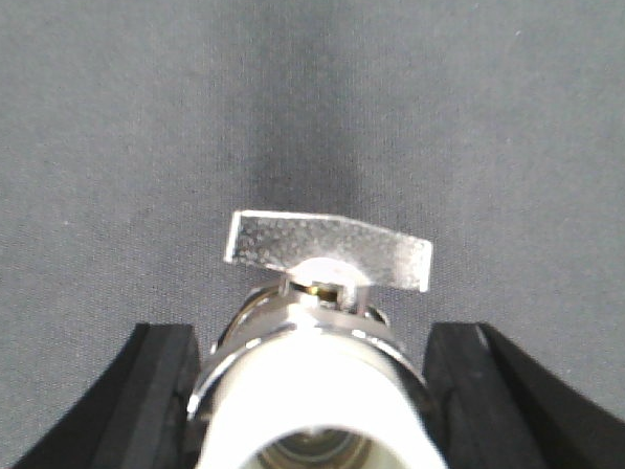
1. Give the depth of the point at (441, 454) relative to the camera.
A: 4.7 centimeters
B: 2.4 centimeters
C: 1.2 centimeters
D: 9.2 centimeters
D
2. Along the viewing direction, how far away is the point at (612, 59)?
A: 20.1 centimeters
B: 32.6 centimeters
B
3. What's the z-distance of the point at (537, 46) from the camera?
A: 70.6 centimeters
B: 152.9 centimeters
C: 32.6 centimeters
C
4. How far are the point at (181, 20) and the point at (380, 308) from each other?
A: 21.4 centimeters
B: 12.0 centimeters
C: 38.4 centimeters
A
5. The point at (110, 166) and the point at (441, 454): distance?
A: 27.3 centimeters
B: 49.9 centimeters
A
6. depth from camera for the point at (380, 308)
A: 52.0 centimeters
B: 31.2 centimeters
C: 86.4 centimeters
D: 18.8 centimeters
B
